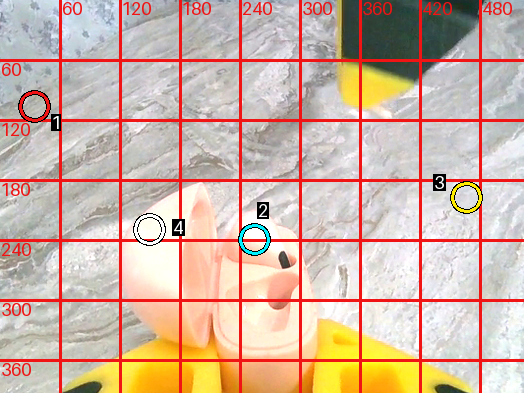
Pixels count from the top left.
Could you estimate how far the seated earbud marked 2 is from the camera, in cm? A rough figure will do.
9
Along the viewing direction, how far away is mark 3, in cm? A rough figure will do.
28
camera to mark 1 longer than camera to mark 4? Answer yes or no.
Yes
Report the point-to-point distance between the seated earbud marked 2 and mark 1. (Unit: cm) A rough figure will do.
51
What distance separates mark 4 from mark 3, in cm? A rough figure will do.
27
